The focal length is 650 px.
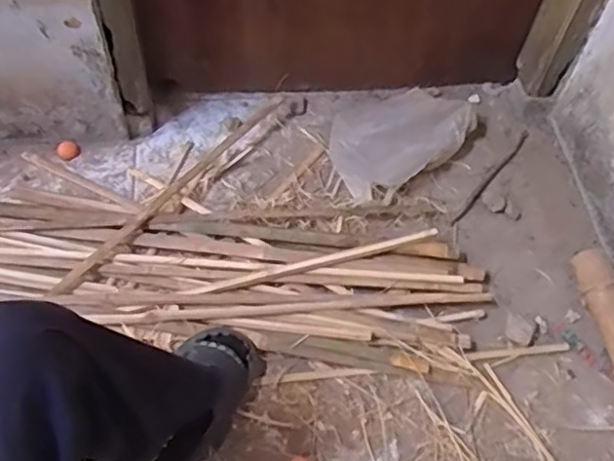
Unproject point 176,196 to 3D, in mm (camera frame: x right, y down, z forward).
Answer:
(-257, -67, 1283)

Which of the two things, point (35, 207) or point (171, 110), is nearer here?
point (35, 207)

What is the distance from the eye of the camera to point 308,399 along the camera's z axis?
1087mm

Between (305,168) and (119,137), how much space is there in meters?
0.405

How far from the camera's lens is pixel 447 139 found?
1.345 m

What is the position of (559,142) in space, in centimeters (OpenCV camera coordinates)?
(55.7, -19.3, 144.2)

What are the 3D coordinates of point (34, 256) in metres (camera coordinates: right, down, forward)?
(-0.512, 0.050, 1.221)

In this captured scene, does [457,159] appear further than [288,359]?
Yes

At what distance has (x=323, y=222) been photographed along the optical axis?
1.270m

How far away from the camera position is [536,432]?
1.075 m

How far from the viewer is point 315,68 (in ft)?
4.746

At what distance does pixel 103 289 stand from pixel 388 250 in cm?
52.2

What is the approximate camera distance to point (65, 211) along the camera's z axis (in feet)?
4.187

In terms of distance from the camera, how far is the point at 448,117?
1.370m

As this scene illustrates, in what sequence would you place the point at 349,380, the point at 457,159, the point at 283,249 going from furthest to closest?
1. the point at 457,159
2. the point at 283,249
3. the point at 349,380

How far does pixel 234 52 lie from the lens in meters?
1.397

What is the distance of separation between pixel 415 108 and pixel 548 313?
0.506 m

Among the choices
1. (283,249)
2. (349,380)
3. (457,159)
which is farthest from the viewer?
(457,159)

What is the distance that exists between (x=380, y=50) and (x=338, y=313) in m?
0.619

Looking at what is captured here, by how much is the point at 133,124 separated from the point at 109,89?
10.3 centimetres

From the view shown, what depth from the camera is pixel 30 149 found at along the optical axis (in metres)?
1.396

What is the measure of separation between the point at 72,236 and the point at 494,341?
80.1 centimetres

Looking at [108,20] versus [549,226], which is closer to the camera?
[108,20]
